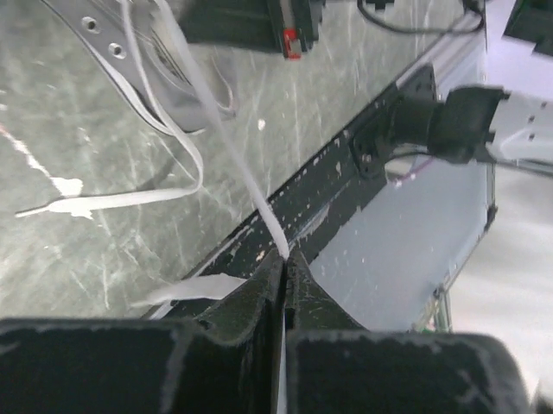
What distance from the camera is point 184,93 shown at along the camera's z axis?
0.258 meters

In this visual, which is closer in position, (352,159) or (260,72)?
(260,72)

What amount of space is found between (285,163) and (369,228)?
0.206 metres

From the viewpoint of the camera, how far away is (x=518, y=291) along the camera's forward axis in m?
1.301

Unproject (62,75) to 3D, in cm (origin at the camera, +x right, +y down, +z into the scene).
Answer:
(-14.0, -8.7, 25.5)

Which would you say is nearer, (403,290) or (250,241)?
(250,241)

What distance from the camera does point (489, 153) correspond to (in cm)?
39.0

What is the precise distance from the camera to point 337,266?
0.518 m

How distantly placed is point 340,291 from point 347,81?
0.294 m

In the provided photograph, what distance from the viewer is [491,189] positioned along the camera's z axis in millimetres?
868

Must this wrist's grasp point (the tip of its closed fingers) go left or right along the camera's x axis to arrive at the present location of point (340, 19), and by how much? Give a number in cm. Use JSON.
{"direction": "right", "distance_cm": 6.4}

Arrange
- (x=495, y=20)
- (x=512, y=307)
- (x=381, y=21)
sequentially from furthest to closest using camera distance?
(x=512, y=307) → (x=495, y=20) → (x=381, y=21)

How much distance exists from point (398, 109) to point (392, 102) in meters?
0.015

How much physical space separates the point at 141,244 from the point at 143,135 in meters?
0.091

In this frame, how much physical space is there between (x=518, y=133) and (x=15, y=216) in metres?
0.439

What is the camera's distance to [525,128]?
357 mm

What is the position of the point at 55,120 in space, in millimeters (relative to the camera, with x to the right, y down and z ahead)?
(-147, -58, 259)

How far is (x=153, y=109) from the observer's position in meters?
0.251

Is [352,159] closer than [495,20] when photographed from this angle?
Yes

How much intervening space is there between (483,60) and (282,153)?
1.607 ft

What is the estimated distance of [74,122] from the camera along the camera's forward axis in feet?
0.876

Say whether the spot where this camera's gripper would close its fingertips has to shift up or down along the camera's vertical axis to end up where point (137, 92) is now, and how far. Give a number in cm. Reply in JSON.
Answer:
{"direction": "up", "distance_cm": 9.0}

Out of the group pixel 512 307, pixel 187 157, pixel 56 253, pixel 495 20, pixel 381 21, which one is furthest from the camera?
pixel 512 307

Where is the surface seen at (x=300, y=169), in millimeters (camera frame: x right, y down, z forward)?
(28, -43, 426)

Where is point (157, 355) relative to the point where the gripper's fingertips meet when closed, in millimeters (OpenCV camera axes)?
(-15, -5, -116)

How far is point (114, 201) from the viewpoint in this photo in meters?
0.299

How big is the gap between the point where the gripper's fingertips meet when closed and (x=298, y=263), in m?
0.027
